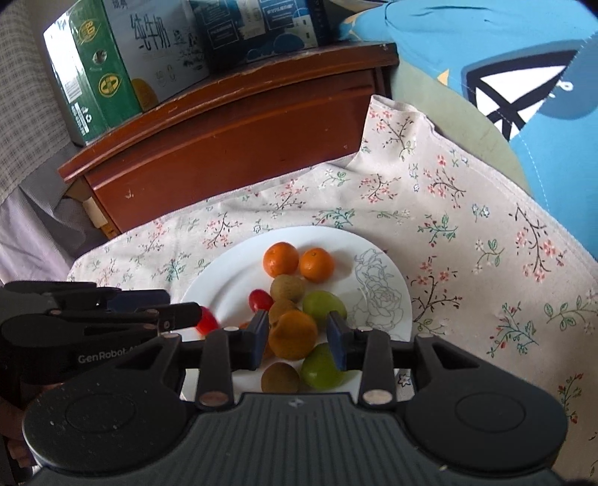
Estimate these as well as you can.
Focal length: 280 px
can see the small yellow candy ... no
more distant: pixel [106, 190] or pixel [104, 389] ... pixel [106, 190]
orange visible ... yes
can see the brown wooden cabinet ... yes
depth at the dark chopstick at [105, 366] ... not in view
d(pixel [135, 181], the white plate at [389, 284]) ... 348 millimeters
